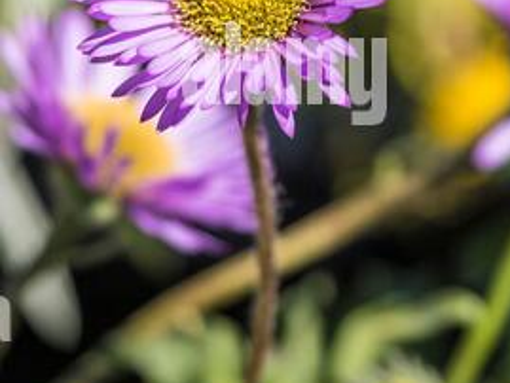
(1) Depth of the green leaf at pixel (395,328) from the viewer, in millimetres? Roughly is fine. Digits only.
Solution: 279
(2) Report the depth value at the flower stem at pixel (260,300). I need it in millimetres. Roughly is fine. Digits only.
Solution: 215
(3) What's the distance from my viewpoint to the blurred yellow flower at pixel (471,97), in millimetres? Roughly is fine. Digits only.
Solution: 326
